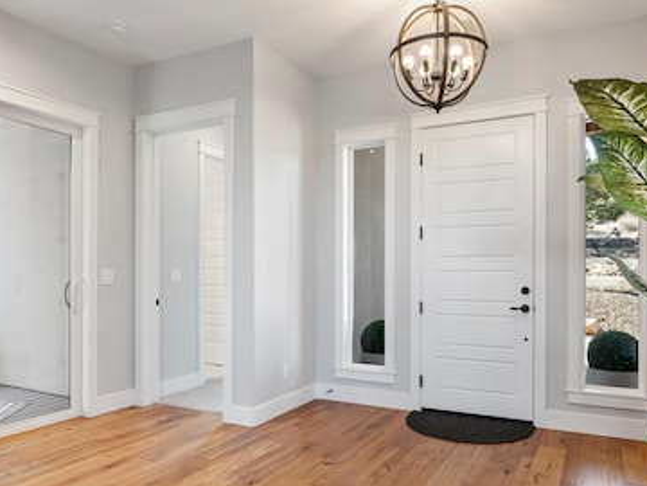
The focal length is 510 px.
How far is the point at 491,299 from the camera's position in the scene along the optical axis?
13.5 feet

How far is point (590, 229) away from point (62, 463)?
13.2 feet

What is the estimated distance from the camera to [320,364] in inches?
189

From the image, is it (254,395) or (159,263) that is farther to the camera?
(159,263)

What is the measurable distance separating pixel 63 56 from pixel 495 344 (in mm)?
4141

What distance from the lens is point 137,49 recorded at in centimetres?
442

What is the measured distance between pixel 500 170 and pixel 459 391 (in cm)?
185

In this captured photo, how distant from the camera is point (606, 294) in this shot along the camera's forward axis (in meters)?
3.81

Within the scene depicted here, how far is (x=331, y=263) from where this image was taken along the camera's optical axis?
4.78m

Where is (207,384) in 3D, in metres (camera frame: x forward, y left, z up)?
(5.46, 1.26, -1.55)

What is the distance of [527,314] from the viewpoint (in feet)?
13.1

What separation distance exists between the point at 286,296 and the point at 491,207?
1.86m

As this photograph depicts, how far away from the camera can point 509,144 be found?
4147mm

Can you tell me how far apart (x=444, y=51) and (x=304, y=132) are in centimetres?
205

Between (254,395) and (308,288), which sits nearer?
(254,395)

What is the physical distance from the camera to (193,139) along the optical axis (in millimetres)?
5611

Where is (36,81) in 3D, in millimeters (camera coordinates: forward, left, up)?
(3974, 2152, 1194)

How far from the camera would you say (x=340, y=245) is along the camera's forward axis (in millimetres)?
4773

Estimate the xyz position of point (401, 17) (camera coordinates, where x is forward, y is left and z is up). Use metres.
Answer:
(3.80, -0.56, 1.60)

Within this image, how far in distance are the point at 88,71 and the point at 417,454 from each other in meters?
3.97
